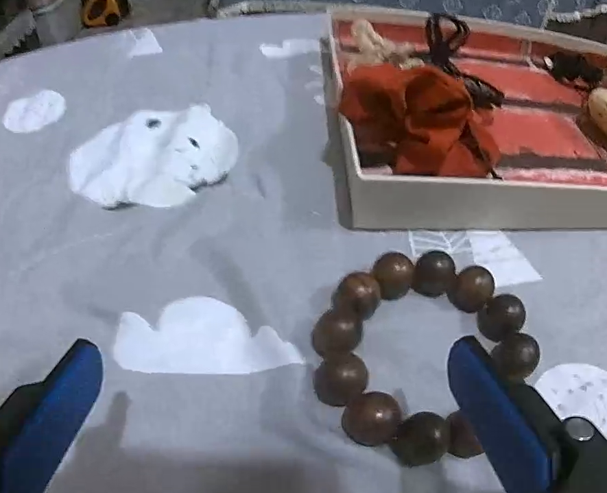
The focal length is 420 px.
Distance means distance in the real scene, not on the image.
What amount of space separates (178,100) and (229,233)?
0.454 feet

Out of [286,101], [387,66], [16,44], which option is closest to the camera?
[387,66]

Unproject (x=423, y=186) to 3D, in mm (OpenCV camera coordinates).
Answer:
(55, -27, 186)

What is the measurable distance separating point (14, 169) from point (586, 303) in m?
0.35

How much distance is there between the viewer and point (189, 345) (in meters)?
0.17

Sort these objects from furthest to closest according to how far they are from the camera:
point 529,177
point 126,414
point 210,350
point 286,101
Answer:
point 286,101 > point 529,177 > point 210,350 > point 126,414

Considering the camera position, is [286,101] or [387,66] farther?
[286,101]

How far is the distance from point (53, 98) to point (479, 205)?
12.71 inches

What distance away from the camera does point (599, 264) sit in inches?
7.65

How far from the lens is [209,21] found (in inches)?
15.44

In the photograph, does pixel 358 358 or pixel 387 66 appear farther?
pixel 387 66

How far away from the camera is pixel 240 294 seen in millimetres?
183

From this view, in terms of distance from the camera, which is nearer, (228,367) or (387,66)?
(228,367)

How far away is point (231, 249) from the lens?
199 mm

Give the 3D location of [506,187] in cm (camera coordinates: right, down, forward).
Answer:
(9.8, -2.7, 18.6)

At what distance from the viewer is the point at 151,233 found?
20.4cm

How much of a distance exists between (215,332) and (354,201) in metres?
0.09

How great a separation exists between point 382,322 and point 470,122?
0.412 ft

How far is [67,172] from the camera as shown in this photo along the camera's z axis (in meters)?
0.23

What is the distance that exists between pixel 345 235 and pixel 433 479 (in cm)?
12.1

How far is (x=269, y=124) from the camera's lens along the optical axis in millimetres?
267

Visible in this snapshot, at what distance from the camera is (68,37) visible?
7.163 feet

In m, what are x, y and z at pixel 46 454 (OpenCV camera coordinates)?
(-0.054, 0.046, 0.070)
